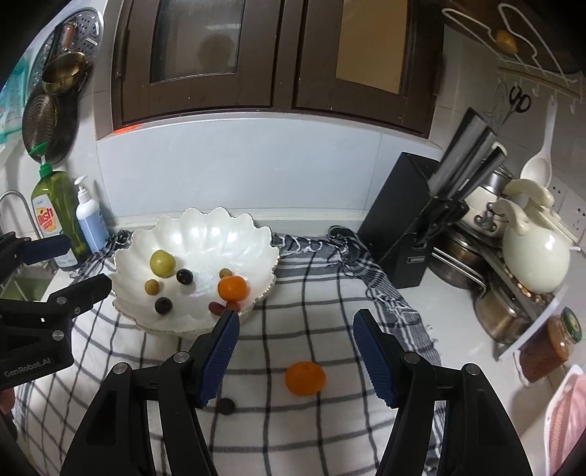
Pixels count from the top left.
* **range to the checked cloth at column 311, row 293:** 37.1 centimetres
* **depth at the dark grape at column 226, row 406:** 20.3 centimetres
* **farther from viewpoint the black knife block at column 407, row 224 vs the white scalloped bowl at column 205, row 234:** The white scalloped bowl
* **the spot at pixel column 368, row 78 camera depth:** 36.7 centimetres
* **dist the dark grape at column 226, row 406 to the spot at pixel column 412, row 291:** 37.4 centimetres
* **the spot at pixel column 455, row 212/the green fruit at column 162, row 263 farther from lens:** The green fruit at column 162, row 263
* **depth offset the spot at pixel column 421, row 226 relative to the spot at pixel column 462, row 379:** 25.4 centimetres
